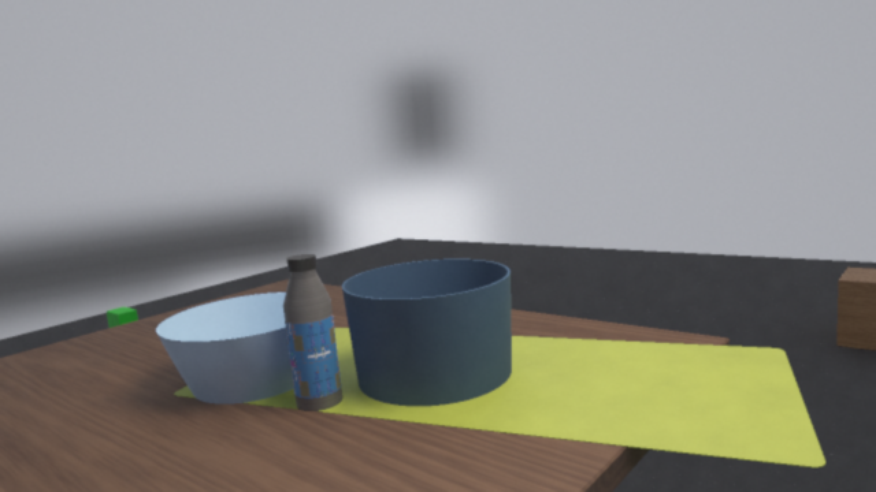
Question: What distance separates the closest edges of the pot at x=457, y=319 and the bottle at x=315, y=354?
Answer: 1.6 cm

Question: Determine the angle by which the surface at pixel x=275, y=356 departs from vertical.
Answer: 18°

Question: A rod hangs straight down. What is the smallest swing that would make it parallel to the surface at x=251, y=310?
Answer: 17°

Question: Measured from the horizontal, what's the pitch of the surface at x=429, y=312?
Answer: 88°

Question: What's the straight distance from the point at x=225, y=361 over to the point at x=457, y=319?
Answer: 25.4 cm

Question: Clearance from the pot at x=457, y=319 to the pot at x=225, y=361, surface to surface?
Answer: 3.2 cm

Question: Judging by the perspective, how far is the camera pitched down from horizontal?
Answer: 10°

